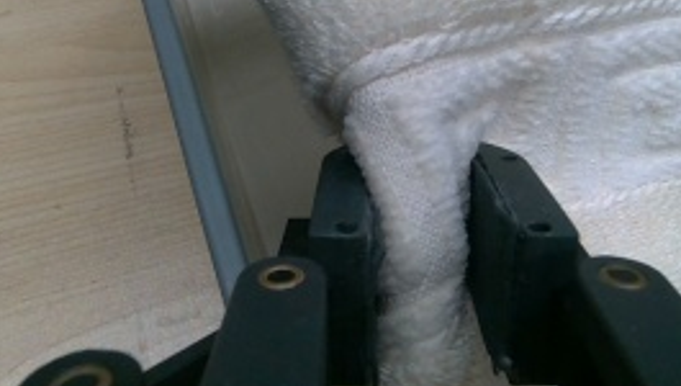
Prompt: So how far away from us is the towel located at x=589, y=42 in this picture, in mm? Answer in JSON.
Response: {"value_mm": 105}

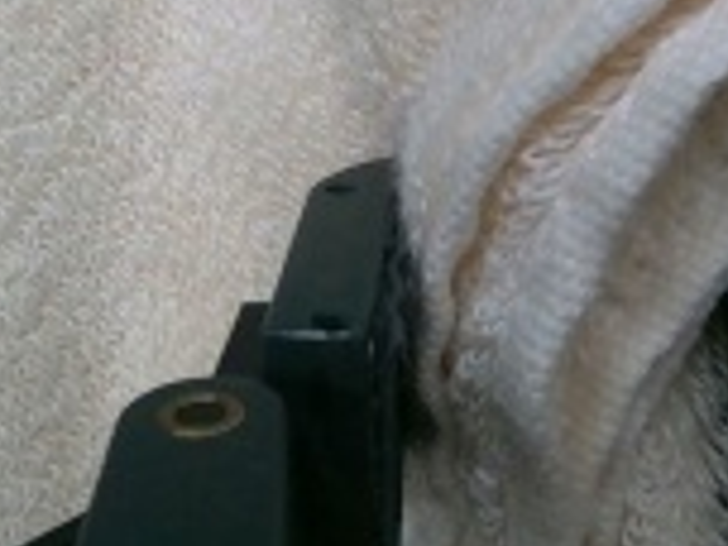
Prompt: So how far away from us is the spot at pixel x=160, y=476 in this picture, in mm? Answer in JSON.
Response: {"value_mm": 65}

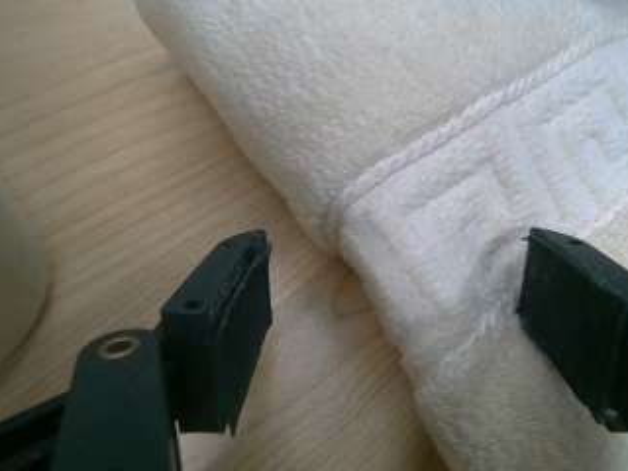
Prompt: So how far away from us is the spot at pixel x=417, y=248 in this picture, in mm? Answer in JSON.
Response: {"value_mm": 89}

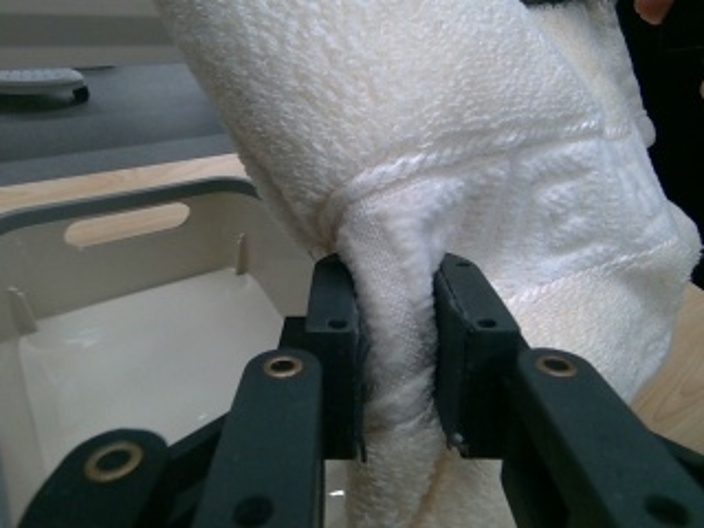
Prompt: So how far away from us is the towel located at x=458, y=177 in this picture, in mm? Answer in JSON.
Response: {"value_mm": 99}

